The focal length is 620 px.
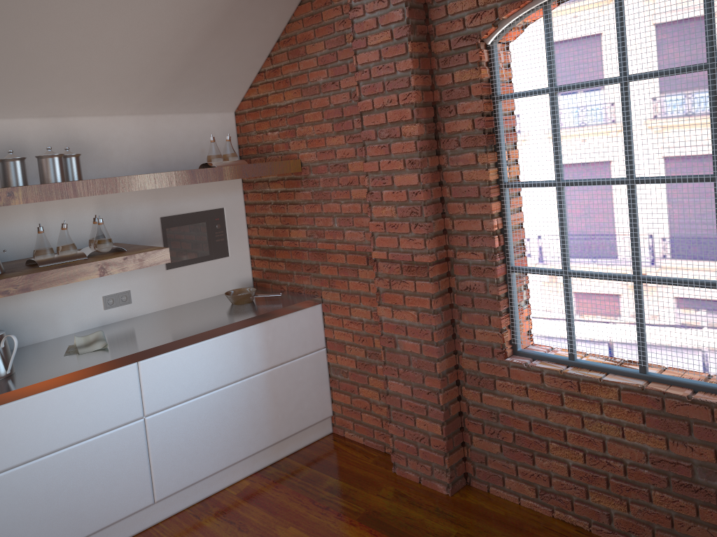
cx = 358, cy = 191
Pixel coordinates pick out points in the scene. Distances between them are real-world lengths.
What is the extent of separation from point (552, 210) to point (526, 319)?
3.36 m

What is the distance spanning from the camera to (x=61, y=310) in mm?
3389

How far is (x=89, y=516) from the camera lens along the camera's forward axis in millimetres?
2777

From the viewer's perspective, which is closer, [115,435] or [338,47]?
[115,435]

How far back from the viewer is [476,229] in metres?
2.89

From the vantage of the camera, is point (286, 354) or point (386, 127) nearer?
point (386, 127)

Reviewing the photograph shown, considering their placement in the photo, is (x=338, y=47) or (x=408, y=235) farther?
(x=338, y=47)

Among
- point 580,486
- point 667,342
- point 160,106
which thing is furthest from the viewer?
point 667,342

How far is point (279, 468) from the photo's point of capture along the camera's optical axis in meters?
3.44

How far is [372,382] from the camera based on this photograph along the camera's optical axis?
11.6 feet

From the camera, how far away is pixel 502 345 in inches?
113

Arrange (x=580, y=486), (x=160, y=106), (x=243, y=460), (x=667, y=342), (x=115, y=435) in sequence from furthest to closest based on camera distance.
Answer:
(x=667, y=342), (x=160, y=106), (x=243, y=460), (x=115, y=435), (x=580, y=486)

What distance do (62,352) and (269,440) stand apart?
1215 mm

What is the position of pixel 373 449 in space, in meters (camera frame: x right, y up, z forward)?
(0.09, -1.50, 3.56)

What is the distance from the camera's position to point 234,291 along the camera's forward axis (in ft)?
12.7

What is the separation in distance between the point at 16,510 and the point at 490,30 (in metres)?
2.88

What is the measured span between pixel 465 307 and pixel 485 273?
23cm

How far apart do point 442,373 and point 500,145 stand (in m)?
1.14

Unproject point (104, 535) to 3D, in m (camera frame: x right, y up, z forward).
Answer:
(-1.17, -1.59, 2.84)

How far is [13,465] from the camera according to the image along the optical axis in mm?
2570

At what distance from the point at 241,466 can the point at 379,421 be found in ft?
2.62

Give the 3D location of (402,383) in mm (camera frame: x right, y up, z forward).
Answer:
(225, -992, 3173)

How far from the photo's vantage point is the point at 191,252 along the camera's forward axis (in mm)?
3952
